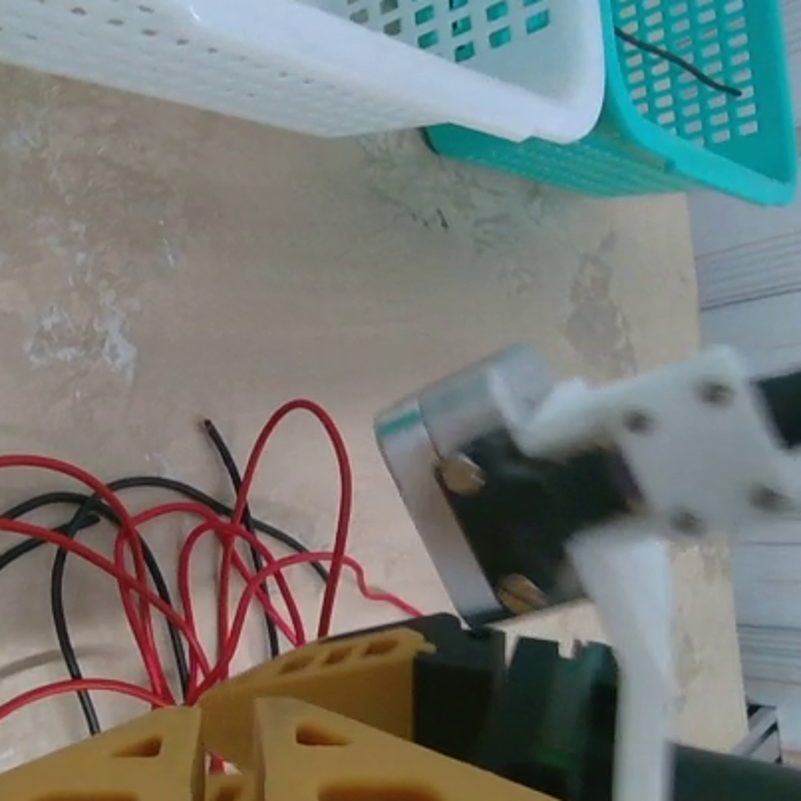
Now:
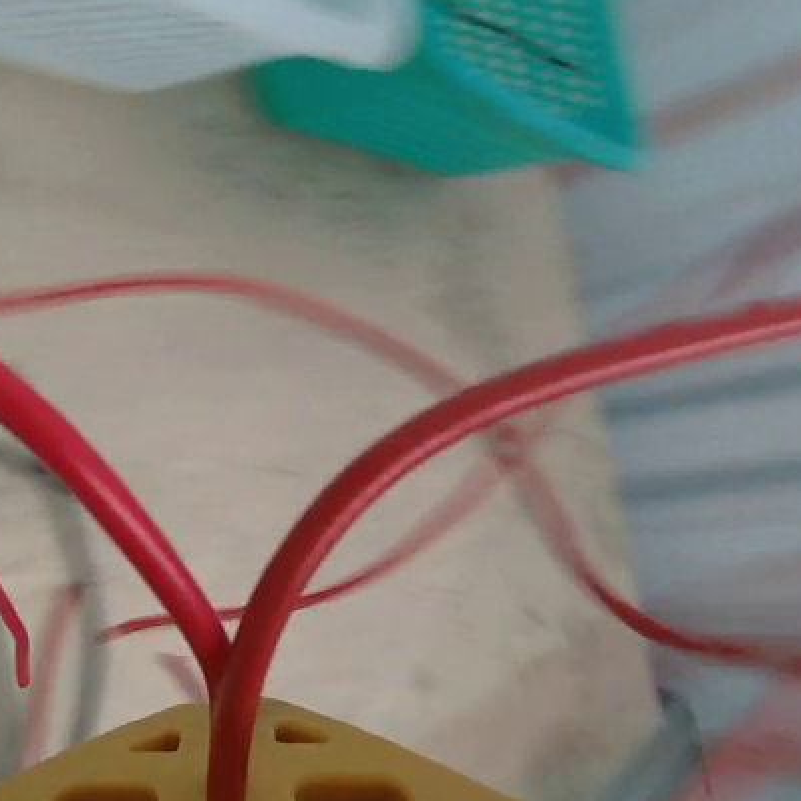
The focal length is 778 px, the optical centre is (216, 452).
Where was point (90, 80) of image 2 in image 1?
[288, 127]
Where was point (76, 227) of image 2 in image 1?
[269, 265]
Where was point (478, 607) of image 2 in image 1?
[587, 617]
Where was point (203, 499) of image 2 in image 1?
[361, 514]
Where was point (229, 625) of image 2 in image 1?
hidden
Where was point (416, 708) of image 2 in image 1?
hidden
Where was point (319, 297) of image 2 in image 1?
[467, 321]
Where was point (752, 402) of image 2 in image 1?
out of view
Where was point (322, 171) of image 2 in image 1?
[476, 198]
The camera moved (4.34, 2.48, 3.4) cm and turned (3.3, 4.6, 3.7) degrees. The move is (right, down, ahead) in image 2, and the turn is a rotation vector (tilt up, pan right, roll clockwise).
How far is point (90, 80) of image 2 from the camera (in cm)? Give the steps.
Match in image 1: (288, 127)
Lens distortion: small
Corrected for the turn = (288, 127) rotated by (-3.3, -4.6, -3.7) degrees = (205, 177)
Shift in x = 205 - 90 = 115 px
Pixels from centre = 205 - 216 = -11 px
Depth = (focal length × move right - pixels from centre × move ahead) / shift = (778 × 4.34 - (-11) × 3.4) / 115 = (3376.52 - (-37.4)) / 115 = 3413.92 / 115 = 29.7 cm
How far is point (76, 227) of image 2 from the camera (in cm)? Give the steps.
Match in image 1: (269, 265)
Lens distortion: small
Corrected for the turn = (269, 265) rotated by (-3.3, -4.6, -3.7) degrees = (196, 311)
Shift in x = 196 - 76 = 120 px
Pixels from centre = 196 - 216 = -20 px
Depth = (focal length × move right - pixels from centre × move ahead) / shift = (778 × 4.34 - (-20) × 3.4) / 120 = (3376.52 - (-68)) / 120 = 3444.52 / 120 = 28.7 cm
